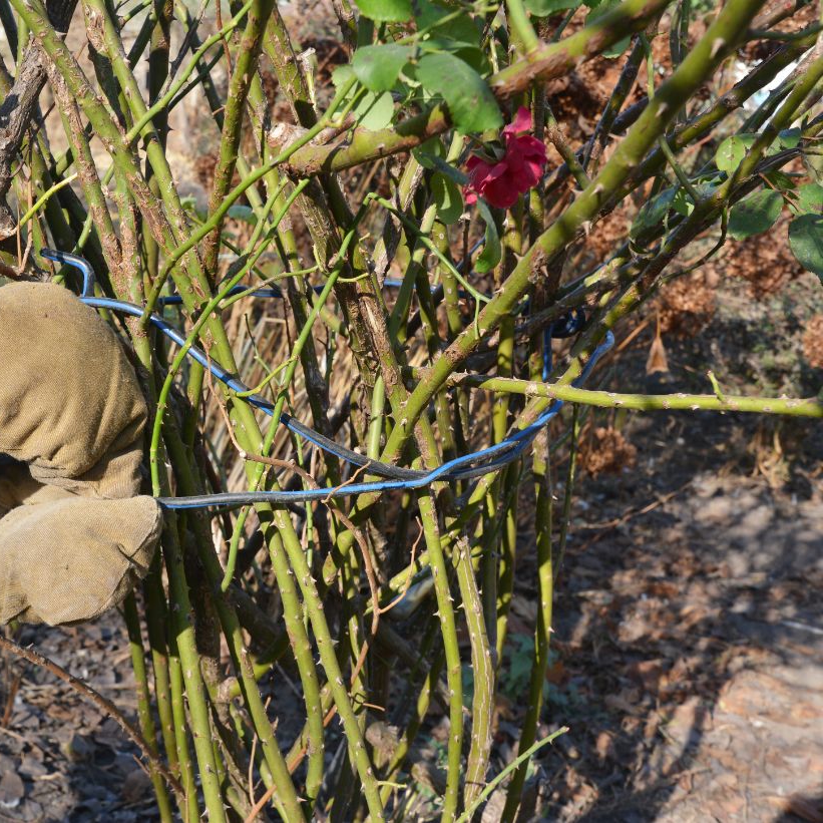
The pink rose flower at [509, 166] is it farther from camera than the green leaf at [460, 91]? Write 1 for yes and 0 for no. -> 1
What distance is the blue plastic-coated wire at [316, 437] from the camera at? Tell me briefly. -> Roughly 45.0 inches from the viewpoint.
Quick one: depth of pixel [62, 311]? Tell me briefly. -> Somewhere near 42.4 inches.
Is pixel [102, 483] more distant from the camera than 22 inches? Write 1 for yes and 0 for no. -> 1
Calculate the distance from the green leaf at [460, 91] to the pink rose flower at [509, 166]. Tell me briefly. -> Looks like 10.1 inches.
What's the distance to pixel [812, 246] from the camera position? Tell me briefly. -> Estimated at 43.4 inches.
